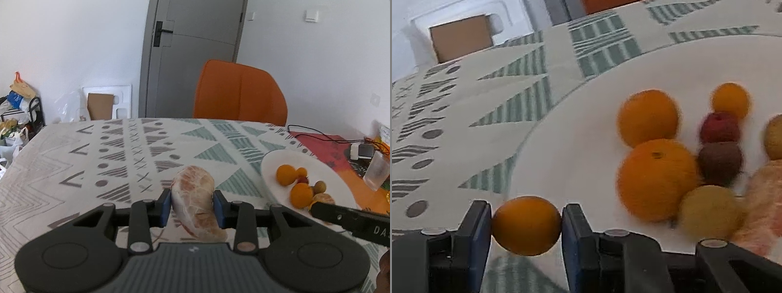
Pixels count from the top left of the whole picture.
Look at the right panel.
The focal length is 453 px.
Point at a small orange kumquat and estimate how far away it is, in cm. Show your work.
Pixel: (527, 226)
Edge pixels: (526, 196), (526, 256)
Size in the image = 256 - 196 = 60 px
Actual size ~ 1.8 cm
Distance = focal length * actual size / size in the image = 453 * 1.8 / 60 = 13.6 cm
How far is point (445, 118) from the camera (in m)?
0.409
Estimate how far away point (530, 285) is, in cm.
21.5
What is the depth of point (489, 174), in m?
0.308
